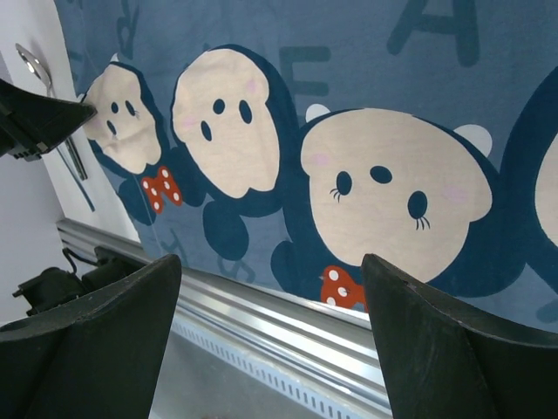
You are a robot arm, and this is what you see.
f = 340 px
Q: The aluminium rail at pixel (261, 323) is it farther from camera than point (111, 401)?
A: Yes.
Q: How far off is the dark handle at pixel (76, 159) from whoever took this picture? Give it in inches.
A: 22.1 in.
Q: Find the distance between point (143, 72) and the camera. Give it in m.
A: 0.363 m.
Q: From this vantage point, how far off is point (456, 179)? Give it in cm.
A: 20.7 cm.
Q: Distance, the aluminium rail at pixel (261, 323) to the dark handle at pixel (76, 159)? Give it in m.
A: 0.415 m.
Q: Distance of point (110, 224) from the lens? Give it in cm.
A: 58.1 cm.
